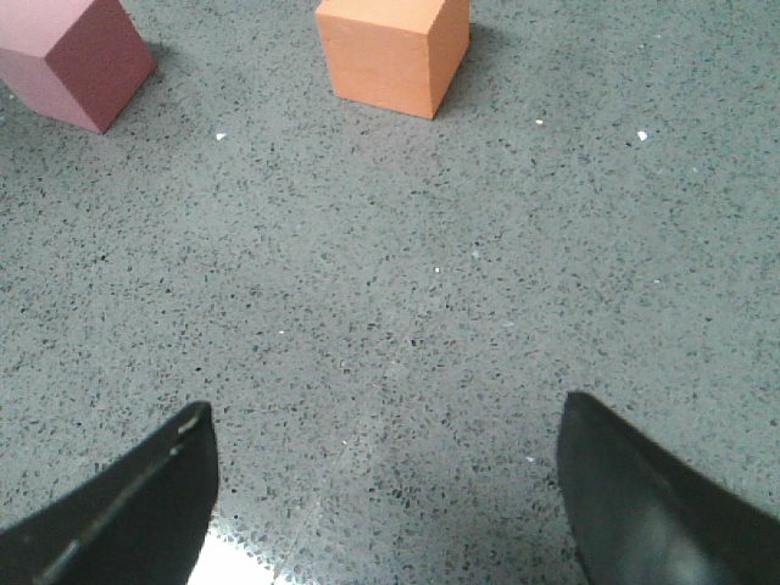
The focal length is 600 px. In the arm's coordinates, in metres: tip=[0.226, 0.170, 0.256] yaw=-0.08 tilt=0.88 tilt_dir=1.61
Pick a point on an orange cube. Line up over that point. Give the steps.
Orange cube: at (394, 51)
Spot straight below the gripper: (454, 533)
Gap right in the image ≈ -0.012 m
Gap up in the image ≈ 0.221 m
Image right, in the arm's axes = (cos(yaw), sin(yaw)) = (cos(-0.08), sin(-0.08)) = (0.997, -0.080)
Image up, in the arm's axes = (-sin(yaw), cos(yaw)) = (0.080, 0.997)
Move = gap right · image right + gap up · image up = -0.012 · (0.997, -0.080) + 0.221 · (0.080, 0.997) = (0.006, 0.221) m
Target = tip + move = (0.226, 0.170) + (0.006, 0.221) = (0.232, 0.391) m
Distance to move = √(0.006² + 0.221²) = 0.221 m
Lined up to begin with (within 0.02 m)? 0.221 ≥ 0.02, so no
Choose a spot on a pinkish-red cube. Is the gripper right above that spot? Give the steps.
Pinkish-red cube: at (77, 60)
Spot straight below the gripper: (454, 533)
Gap right in the image ≈ -0.184 m
Gap up in the image ≈ 0.237 m
Image right, in the arm's axes = (cos(yaw), sin(yaw)) = (cos(-0.08), sin(-0.08)) = (0.997, -0.080)
Image up, in the arm's axes = (-sin(yaw), cos(yaw)) = (0.080, 0.997)
Move = gap right · image right + gap up · image up = -0.184 · (0.997, -0.080) + 0.237 · (0.080, 0.997) = (-0.164, 0.251) m
Target = tip + move = (0.226, 0.170) + (-0.164, 0.251) = (0.062, 0.421) m
Distance to move = √((-0.164)² + 0.251²) = 0.300 m
Lined up (within 0.02 m)? 0.300 ≥ 0.02, so no
